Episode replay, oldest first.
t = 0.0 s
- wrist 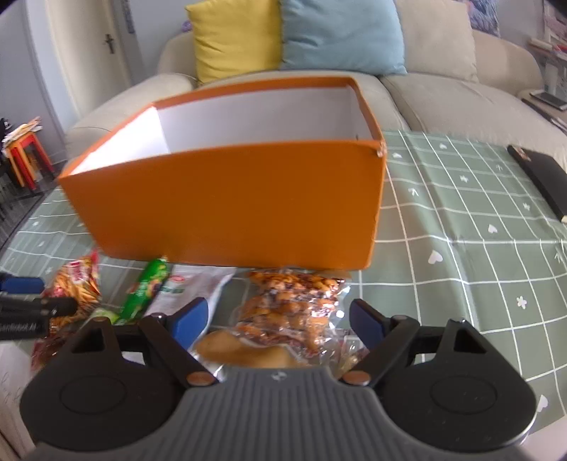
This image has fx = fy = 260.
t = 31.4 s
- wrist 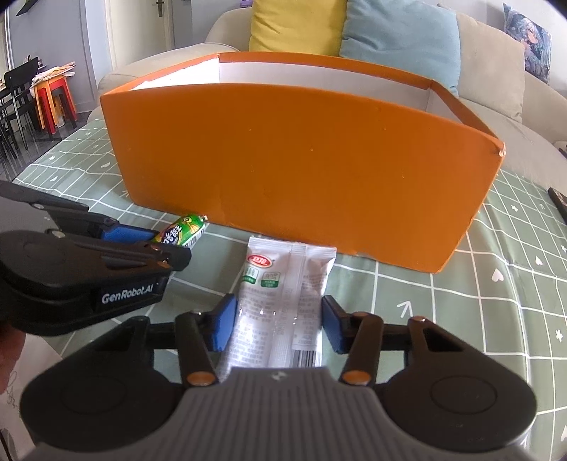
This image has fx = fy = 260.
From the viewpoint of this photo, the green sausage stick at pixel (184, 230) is 190 mm away.
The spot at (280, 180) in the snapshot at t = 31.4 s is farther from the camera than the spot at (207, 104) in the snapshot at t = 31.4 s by 25 mm.
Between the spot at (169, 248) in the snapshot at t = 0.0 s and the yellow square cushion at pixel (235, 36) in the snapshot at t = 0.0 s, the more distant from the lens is the yellow square cushion at pixel (235, 36) in the snapshot at t = 0.0 s.
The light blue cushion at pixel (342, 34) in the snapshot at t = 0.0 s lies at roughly 682 mm from the camera.
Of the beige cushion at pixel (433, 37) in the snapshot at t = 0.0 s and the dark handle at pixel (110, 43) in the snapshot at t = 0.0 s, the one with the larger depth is the dark handle.
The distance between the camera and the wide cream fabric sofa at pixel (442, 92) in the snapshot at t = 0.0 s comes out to 549 mm.
